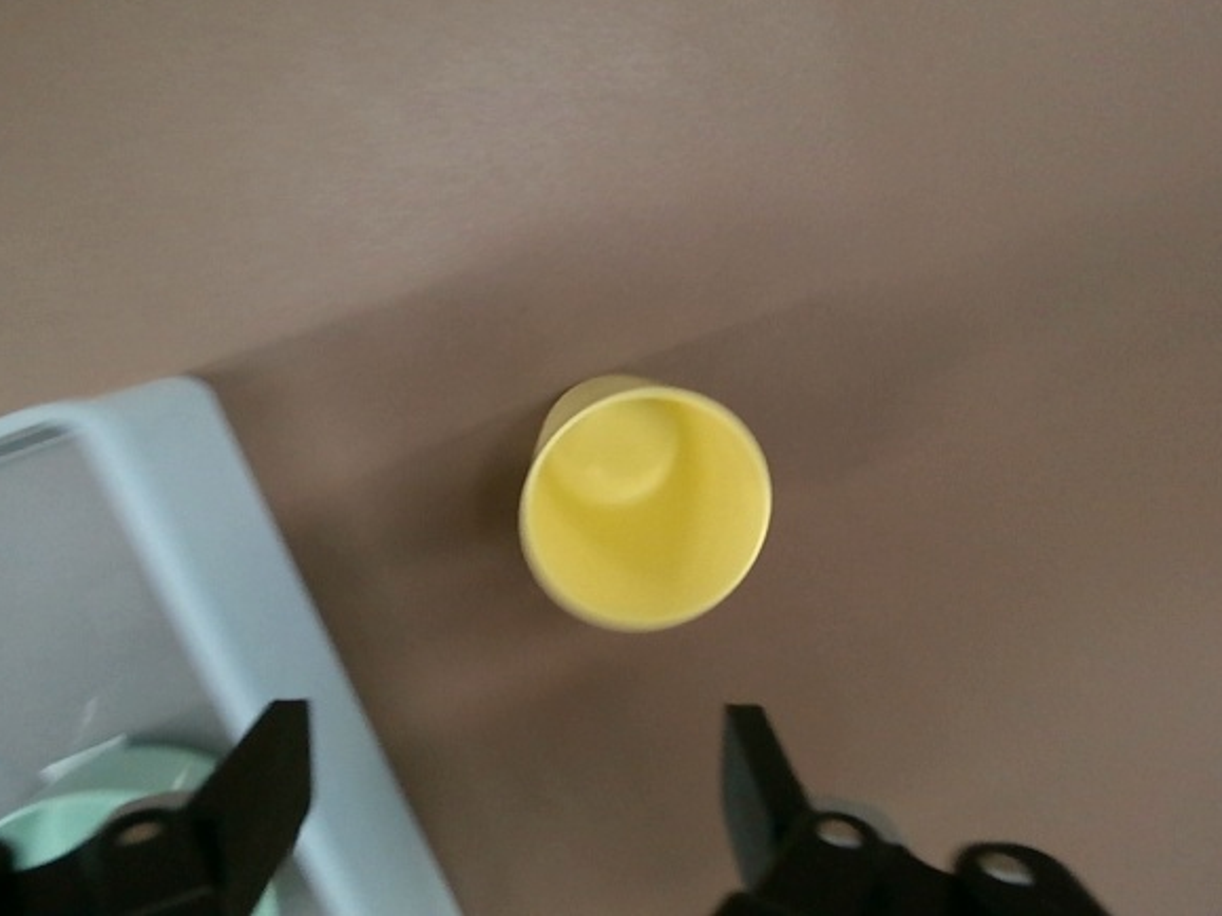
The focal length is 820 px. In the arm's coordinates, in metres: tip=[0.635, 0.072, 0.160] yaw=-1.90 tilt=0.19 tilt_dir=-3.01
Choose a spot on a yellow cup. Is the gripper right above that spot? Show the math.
Yellow cup: at (644, 494)
Spot straight below the gripper: (507, 466)
Error right in the picture ≈ 0.055 m
Error up in the picture ≈ -0.013 m
Picture right, in the arm's axes = (cos(yaw), sin(yaw)) = (cos(-1.90), sin(-1.90)) = (-0.323, -0.946)
Picture up, in the arm's axes = (-sin(yaw), cos(yaw)) = (0.946, -0.323)
Move = error right · picture right + error up · picture up = 0.055 · (-0.323, -0.946) + (-0.013) · (0.946, -0.323) = (-0.030, -0.048) m
Target = tip + move = (0.635, 0.072) + (-0.030, -0.048) = (0.605, 0.024) m
Distance to move = √((-0.030)² + (-0.048)²) = 0.057 m
Lined up (within 0.02 m)? 0.057 ≥ 0.02, so no
